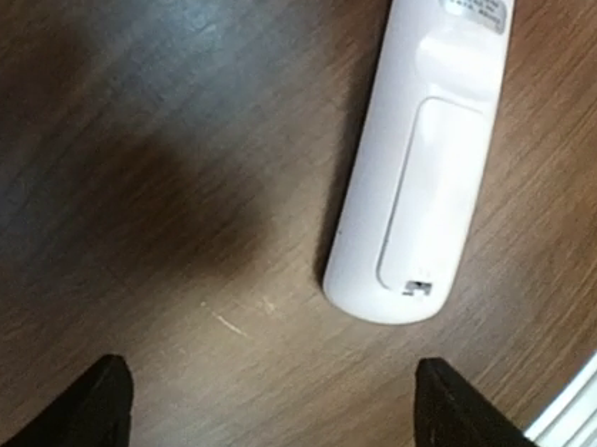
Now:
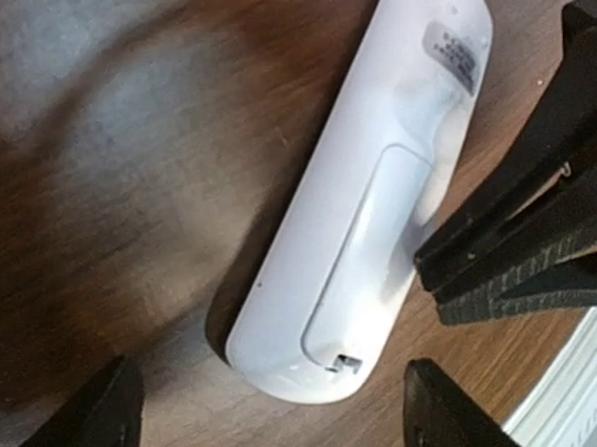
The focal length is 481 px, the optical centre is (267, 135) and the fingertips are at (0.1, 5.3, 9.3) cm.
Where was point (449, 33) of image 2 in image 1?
out of view
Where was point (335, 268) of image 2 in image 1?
[394, 213]
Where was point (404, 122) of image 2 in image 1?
[435, 76]
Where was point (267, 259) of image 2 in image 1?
[343, 211]
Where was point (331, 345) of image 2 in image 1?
[400, 274]
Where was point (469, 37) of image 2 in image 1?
out of view
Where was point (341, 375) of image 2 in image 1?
[416, 297]
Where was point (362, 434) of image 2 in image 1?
[464, 346]
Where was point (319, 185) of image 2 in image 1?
[372, 145]
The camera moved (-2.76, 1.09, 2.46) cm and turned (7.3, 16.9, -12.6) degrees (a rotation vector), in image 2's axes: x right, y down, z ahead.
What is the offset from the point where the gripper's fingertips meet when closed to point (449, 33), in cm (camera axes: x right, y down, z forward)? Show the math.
Match in image 1: out of view, so can't triangulate
Estimated depth ≈ 13.3 cm
Right of the camera ≈ 5.4 cm
Down from the camera ≈ -3.0 cm
From the fingertips = (right, down, depth) − fingertips = (5.4, -3.0, 13.3) − (0.1, 5.3, 9.3) = (5.3, -8.3, 4.0) cm
Between the fingers? no
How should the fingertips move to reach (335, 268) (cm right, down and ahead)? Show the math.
Match in image 1: (394, 213)
Lens distortion: small
With the camera's turn undone = (394, 213) rotated by (-7.3, -16.9, 12.6) degrees = (225, 285)
Shift in x = 225 − 335 = -110 px
Pixels from centre = 225 − 267 = -42 px
Depth = (focal length × move right − pixels from centre × move ahead) / shift = (481 × (-2.76) − (-42) × 2.46) / (-110) = (-1327.56 − (-103.32)) / (-110) = -1224.24 / (-110) = 11.1 cm
Right of the camera = (x − centre x) × depth / focal length = (335 − 267) × 11.1 / 481 = 1.6 cm
Down from the camera = (y − centre y) × depth / focal length = (268 − 135) × 11.1 / 481 = 3.1 cm
From the fingertips = (right, down, depth) − fingertips = (1.6, 3.1, 11.1) − (0.1, 5.3, 9.3) = (1.5, -2.2, 1.8) cm
Between the fingers? no
